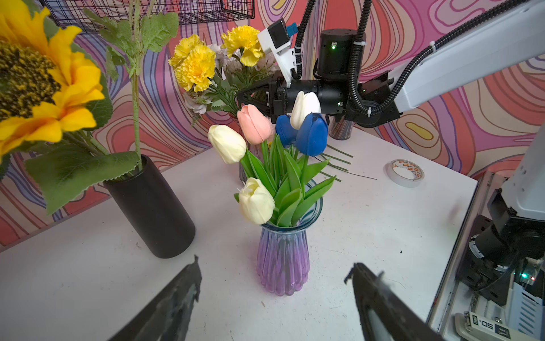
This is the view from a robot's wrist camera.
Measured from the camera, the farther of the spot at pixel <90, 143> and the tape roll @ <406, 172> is the tape roll @ <406, 172>.
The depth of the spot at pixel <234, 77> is 40.0 cm.
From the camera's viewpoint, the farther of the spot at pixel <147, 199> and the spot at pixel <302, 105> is the spot at pixel <147, 199>.
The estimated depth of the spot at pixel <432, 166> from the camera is 60.4 cm.
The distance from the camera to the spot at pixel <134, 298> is 36.2 cm.
